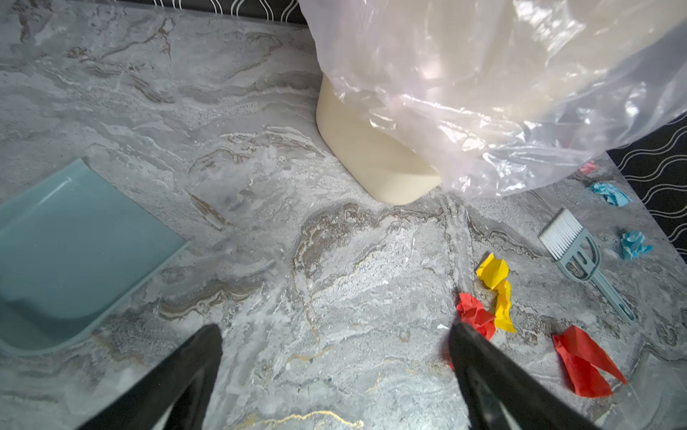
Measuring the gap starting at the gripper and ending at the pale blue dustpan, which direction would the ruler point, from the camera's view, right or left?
left
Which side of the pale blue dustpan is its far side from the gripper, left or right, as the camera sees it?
left
